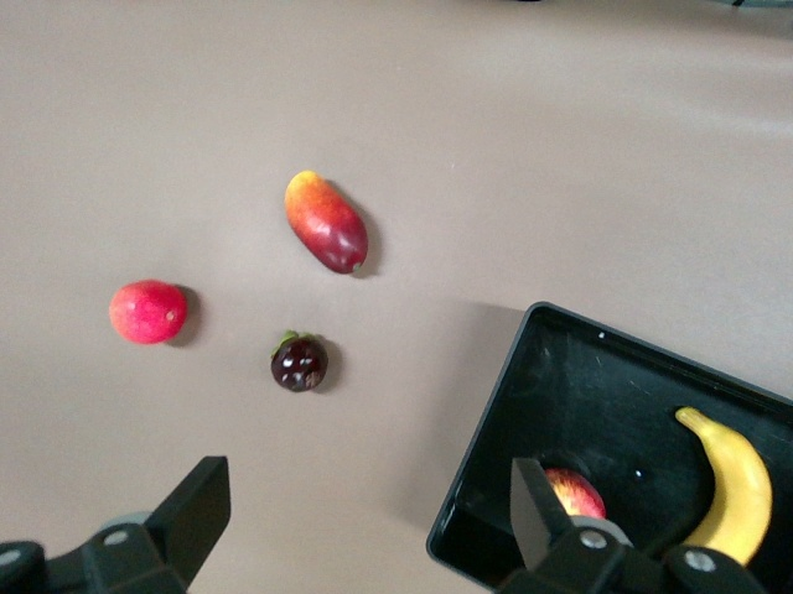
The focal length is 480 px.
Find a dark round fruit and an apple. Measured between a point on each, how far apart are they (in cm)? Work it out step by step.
Dark round fruit: at (299, 365), depth ~ 49.6 cm
Apple: at (146, 308), depth ~ 52.7 cm
Offset in the image plane ~ 18.5 cm
Depth offset = 52.7 - 49.6 = 3.1 cm
Total distance = sqrt(offset in the image plane**2 + depth offset**2) = sqrt(18.5**2 + 3.1**2) = 18.8 cm
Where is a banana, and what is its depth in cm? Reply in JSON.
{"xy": [734, 526], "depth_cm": 41.1}
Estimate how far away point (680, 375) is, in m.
0.458
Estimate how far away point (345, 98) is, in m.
0.541
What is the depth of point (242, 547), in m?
0.567
